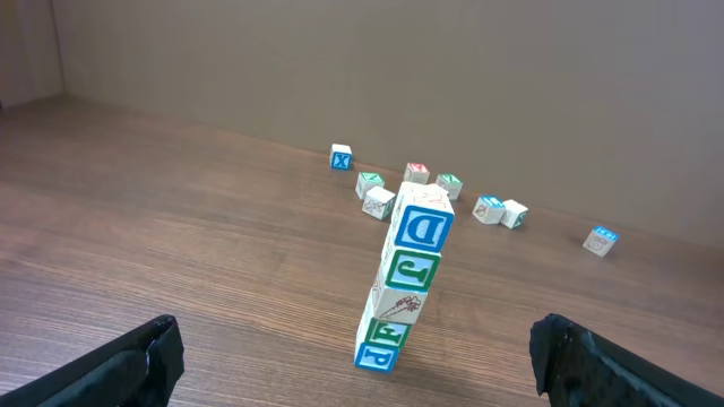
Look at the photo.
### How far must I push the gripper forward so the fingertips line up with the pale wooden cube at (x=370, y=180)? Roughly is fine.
Estimated 0.40 m.

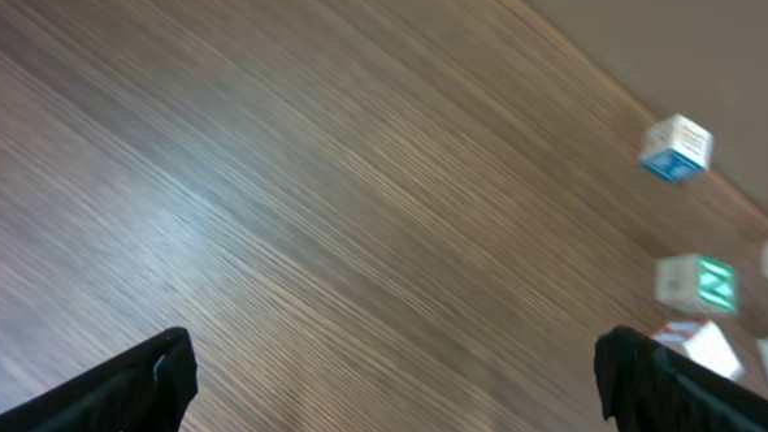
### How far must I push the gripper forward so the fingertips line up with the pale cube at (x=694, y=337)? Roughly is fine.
Estimated 0.12 m.

